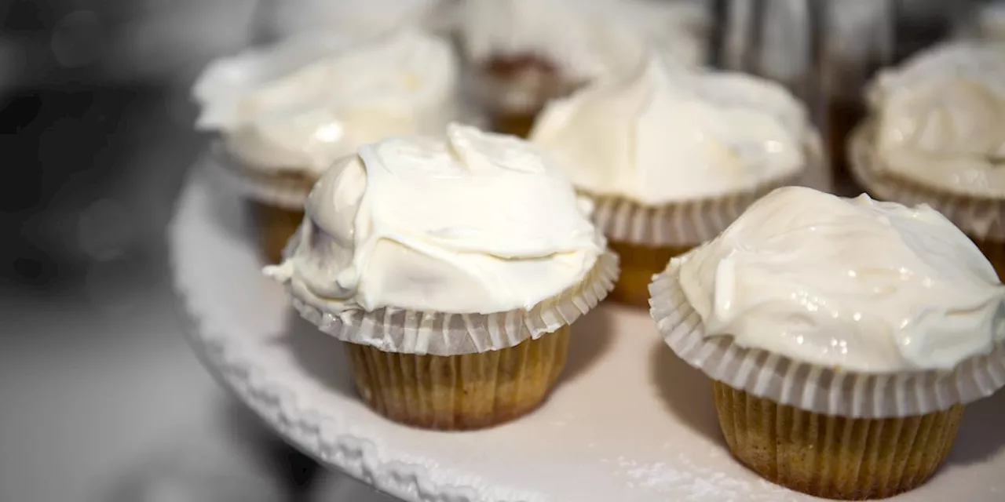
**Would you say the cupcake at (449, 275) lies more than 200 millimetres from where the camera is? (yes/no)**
yes

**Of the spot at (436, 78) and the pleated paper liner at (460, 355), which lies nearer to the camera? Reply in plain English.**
Between the pleated paper liner at (460, 355) and the spot at (436, 78), the nearer to the camera turns out to be the pleated paper liner at (460, 355).

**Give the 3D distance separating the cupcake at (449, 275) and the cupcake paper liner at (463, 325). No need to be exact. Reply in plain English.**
Between the cupcake at (449, 275) and the cupcake paper liner at (463, 325), the distance is 12 millimetres.

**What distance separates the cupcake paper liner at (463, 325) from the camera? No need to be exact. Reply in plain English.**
From the viewpoint of this photo, the cupcake paper liner at (463, 325) is 304 millimetres away.

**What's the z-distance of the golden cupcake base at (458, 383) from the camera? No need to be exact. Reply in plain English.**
The distance between the camera and the golden cupcake base at (458, 383) comes out to 317 millimetres.

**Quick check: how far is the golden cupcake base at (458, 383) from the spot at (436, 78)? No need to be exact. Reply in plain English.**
The golden cupcake base at (458, 383) and the spot at (436, 78) sit about 107 millimetres from each other.

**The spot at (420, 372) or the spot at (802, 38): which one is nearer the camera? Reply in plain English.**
Of the two, the spot at (420, 372) and the spot at (802, 38), the one nearest the camera is the spot at (420, 372).

